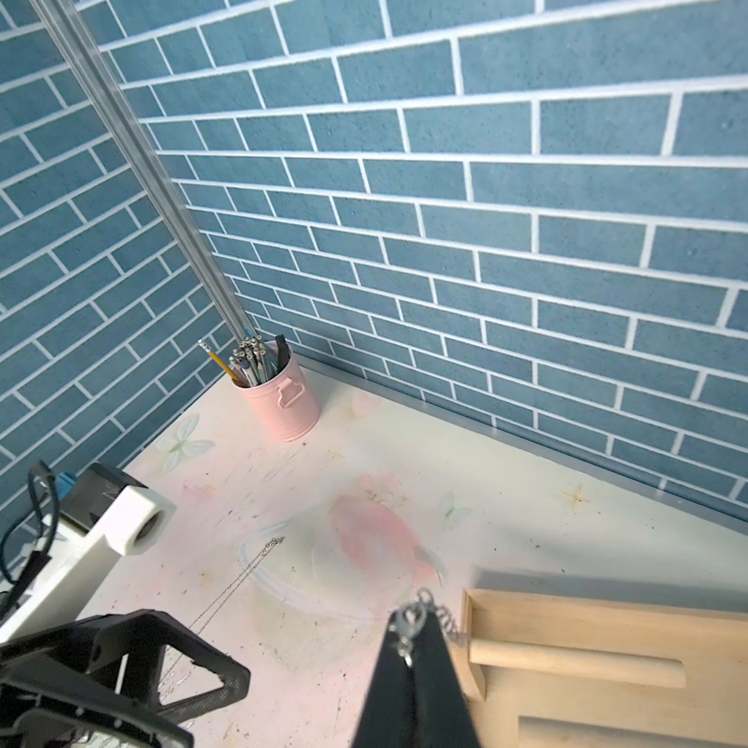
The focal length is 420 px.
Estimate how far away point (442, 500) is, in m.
0.542
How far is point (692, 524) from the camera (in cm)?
46.1
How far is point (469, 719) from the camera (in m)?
0.065
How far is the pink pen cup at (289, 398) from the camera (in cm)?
59.8
